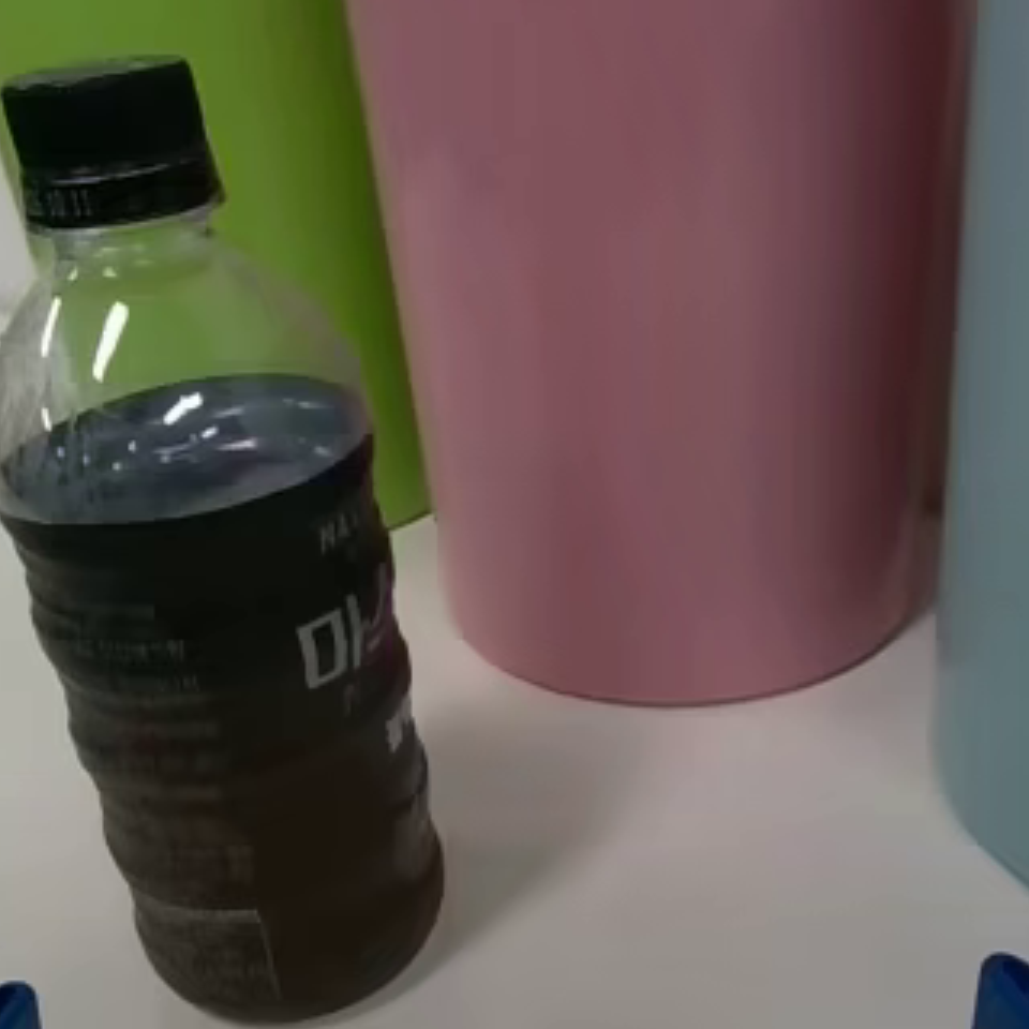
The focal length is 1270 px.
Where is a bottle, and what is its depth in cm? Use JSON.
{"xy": [184, 487], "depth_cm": 20.0}
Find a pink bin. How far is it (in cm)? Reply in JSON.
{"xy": [660, 130], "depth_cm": 26.7}
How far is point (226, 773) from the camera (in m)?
0.23
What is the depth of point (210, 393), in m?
0.20
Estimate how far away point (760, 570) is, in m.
0.33
